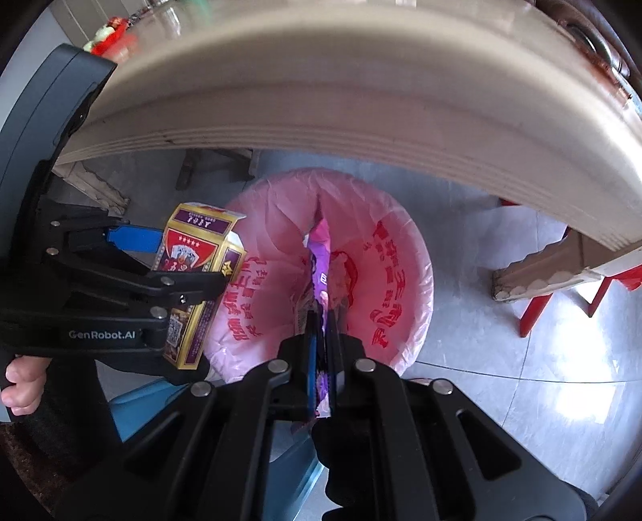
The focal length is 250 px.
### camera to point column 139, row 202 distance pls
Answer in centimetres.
Point column 139, row 202 sits about 65.0 cm away.

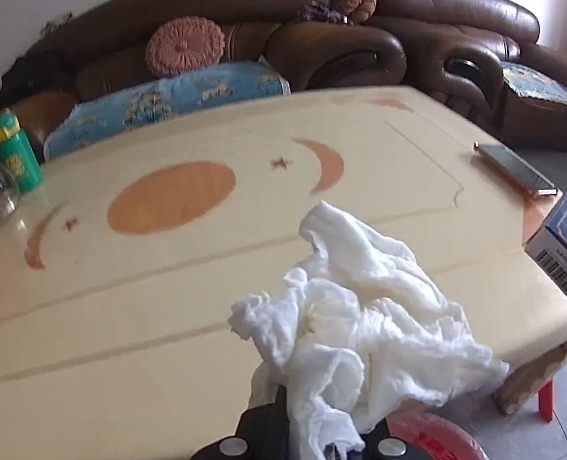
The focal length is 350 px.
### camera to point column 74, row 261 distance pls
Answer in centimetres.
Point column 74, row 261 sits about 42.0 cm away.

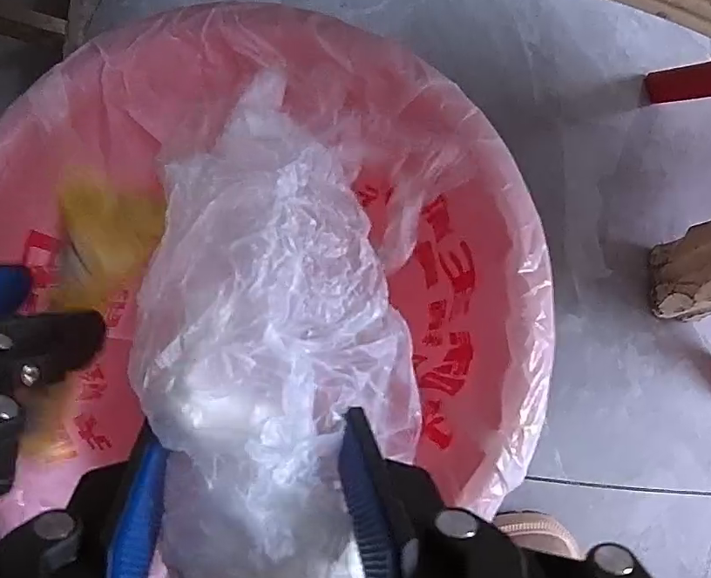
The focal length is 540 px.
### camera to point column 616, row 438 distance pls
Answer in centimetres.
Point column 616, row 438 sits about 45.1 cm away.

